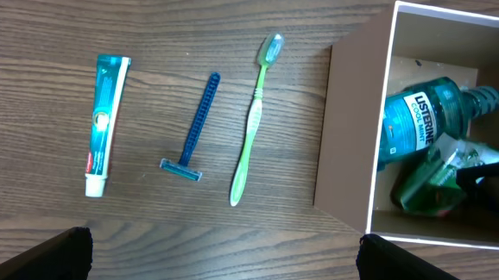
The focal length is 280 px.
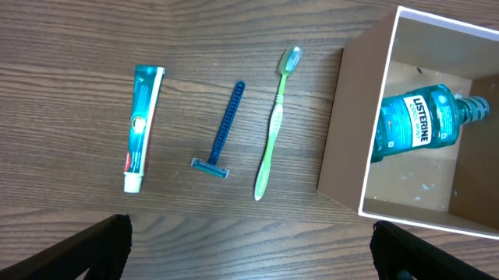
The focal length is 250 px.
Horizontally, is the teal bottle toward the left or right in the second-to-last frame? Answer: Right
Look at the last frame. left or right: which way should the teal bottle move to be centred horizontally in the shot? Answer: Left
